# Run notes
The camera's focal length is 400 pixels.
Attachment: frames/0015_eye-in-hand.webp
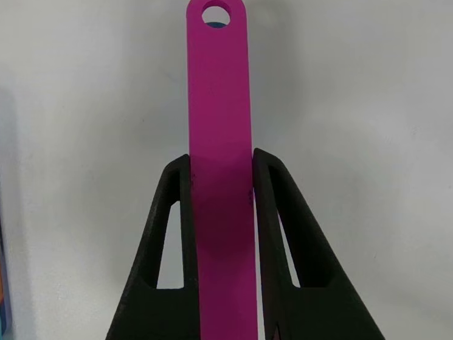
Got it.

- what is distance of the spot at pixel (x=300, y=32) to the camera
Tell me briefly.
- Roughly 158mm from the viewpoint.
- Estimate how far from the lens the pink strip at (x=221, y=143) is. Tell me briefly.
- The camera is 126mm from the pink strip at (x=221, y=143).
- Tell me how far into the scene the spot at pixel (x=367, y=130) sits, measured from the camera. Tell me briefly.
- Close to 159mm.
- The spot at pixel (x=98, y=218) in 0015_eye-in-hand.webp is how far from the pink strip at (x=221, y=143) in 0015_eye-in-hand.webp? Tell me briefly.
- Roughly 61mm in a straight line.
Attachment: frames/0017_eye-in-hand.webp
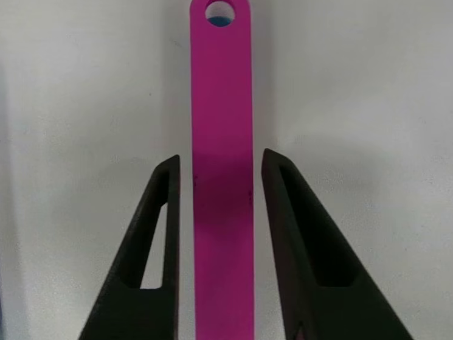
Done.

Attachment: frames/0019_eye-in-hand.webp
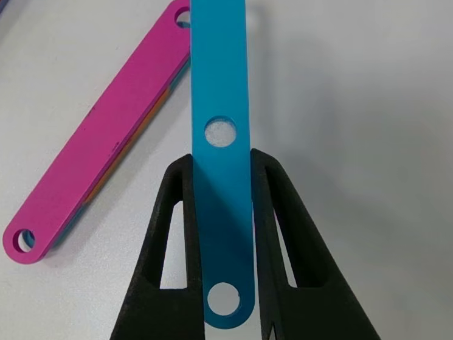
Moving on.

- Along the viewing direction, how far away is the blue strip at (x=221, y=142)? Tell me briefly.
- Maybe 127mm.
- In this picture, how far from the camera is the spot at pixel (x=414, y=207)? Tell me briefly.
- 156mm, roughly.
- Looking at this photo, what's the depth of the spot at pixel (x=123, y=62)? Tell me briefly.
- 172mm.
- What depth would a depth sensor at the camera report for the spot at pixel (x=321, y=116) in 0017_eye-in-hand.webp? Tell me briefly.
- Approximately 141mm.
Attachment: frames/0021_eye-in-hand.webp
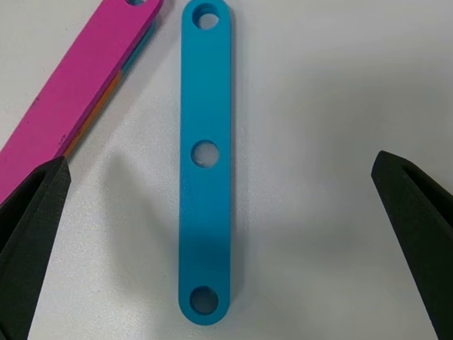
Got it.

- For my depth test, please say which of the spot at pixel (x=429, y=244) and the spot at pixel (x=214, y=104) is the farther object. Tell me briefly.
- The farther one is the spot at pixel (x=214, y=104).
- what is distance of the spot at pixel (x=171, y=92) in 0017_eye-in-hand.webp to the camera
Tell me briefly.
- About 137mm.
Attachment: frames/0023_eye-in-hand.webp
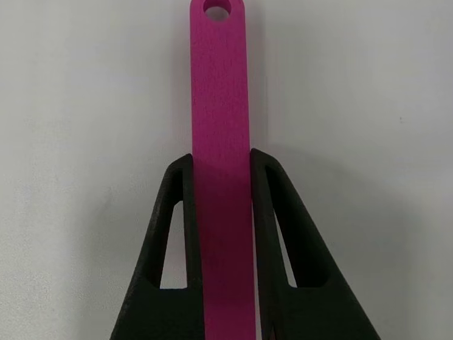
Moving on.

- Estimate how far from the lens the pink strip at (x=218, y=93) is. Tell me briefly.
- The camera is 123mm from the pink strip at (x=218, y=93).
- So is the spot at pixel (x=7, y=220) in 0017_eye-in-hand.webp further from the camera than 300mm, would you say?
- no
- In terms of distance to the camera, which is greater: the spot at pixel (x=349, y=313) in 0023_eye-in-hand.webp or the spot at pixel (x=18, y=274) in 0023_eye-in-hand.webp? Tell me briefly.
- The spot at pixel (x=18, y=274) in 0023_eye-in-hand.webp, it's more distant.
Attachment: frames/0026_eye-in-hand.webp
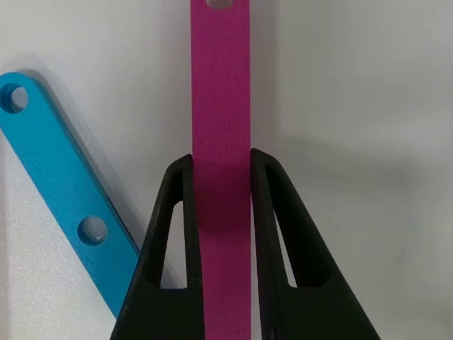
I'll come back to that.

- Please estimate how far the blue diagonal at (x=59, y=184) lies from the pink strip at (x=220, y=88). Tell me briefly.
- 60mm
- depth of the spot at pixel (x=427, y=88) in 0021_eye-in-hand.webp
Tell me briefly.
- About 145mm.
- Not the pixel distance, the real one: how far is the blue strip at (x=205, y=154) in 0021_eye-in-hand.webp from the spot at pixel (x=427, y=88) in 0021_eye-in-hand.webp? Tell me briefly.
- Roughly 80mm in a straight line.
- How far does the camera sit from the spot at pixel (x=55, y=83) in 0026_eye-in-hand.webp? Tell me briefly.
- Its depth is about 131mm.
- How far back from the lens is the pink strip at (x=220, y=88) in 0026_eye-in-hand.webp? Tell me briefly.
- Around 121mm.
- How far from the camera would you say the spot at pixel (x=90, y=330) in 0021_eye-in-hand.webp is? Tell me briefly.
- The camera is 139mm from the spot at pixel (x=90, y=330) in 0021_eye-in-hand.webp.
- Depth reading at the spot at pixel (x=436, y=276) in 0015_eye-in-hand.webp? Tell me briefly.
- The camera is 158mm from the spot at pixel (x=436, y=276) in 0015_eye-in-hand.webp.
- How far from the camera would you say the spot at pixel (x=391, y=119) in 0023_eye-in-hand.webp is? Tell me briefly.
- Roughly 137mm.
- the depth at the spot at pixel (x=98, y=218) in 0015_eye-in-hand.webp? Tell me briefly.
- Estimated at 151mm.
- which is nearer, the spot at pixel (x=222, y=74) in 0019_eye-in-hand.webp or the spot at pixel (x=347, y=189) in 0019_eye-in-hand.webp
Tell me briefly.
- The spot at pixel (x=222, y=74) in 0019_eye-in-hand.webp is the nearer one.
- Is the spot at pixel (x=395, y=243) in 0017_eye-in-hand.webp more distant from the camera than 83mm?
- yes
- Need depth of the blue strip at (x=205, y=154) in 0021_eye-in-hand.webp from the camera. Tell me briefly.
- 144mm or so.
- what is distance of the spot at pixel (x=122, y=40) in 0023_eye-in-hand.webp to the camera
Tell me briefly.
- The camera is 135mm from the spot at pixel (x=122, y=40) in 0023_eye-in-hand.webp.
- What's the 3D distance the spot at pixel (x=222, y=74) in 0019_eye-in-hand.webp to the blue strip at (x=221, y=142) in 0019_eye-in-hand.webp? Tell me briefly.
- The distance is about 21mm.
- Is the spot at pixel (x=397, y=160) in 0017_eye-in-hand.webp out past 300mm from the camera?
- no
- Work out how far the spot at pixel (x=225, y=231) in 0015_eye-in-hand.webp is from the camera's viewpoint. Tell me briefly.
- 124mm or so.
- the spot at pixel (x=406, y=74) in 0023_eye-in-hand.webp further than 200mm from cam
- no
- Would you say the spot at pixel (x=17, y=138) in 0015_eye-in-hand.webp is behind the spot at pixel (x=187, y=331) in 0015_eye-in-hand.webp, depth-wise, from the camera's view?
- yes
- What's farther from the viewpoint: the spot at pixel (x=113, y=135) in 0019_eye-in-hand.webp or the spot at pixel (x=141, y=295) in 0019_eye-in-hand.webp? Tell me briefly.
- It's the spot at pixel (x=113, y=135) in 0019_eye-in-hand.webp.
